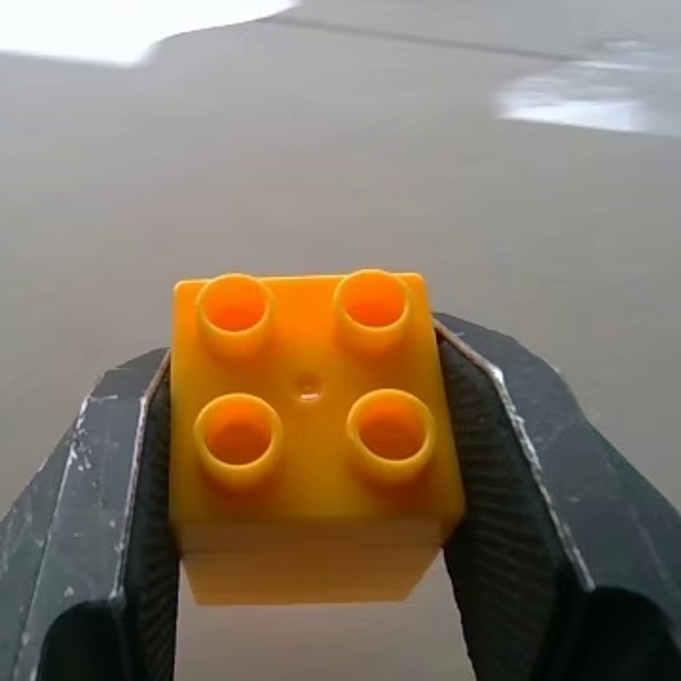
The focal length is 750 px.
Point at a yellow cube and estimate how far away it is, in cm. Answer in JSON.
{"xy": [317, 437], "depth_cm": 8.2}
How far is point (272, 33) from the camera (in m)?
0.252
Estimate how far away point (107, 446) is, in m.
0.074
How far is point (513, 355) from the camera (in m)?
0.082
